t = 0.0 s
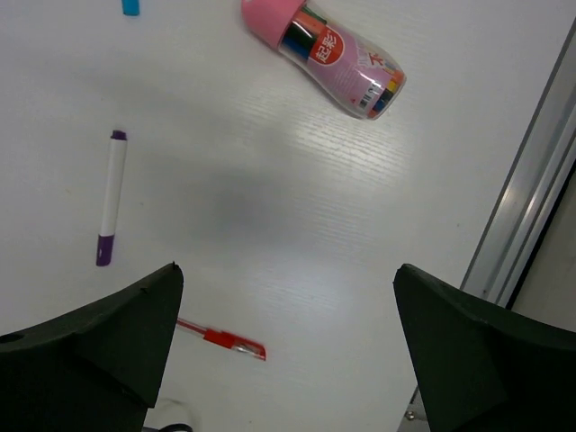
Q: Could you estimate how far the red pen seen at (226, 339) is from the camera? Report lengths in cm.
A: 34.7
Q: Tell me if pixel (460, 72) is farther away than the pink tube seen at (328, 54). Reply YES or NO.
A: YES
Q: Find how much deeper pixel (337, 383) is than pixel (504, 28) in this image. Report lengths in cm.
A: 7.8
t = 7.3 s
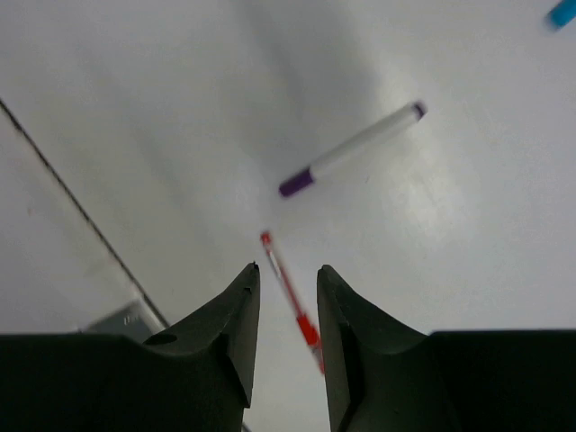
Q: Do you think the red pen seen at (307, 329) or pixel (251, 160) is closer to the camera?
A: pixel (251, 160)
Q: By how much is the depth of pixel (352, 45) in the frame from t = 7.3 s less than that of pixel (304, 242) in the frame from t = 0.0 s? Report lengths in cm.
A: 8.3
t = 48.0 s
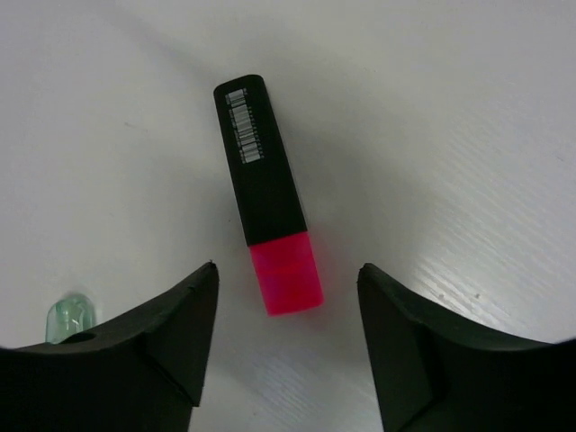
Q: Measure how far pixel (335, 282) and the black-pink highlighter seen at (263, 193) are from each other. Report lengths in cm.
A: 5.2
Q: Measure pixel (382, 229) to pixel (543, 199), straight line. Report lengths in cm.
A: 6.6
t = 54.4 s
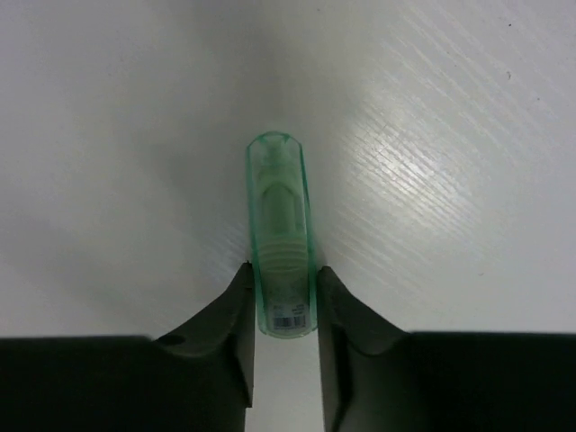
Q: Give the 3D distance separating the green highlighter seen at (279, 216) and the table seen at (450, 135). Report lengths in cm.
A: 6.8
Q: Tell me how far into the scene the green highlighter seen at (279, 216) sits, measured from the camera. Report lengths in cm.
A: 12.8
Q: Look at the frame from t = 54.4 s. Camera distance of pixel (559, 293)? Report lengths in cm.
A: 15.0
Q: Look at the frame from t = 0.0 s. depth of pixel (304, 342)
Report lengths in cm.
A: 35.3
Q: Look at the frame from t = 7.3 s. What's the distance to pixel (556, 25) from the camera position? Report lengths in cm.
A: 22.2
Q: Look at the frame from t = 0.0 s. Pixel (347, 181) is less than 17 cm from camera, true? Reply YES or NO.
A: NO
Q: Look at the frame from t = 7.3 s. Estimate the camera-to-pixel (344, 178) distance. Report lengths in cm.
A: 27.6
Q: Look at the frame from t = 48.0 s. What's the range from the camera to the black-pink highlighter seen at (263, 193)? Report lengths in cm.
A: 15.0
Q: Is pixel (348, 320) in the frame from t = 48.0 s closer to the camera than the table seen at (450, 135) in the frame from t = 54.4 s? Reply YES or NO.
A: NO
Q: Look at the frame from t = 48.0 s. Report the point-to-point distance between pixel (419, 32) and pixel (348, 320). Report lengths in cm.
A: 13.0
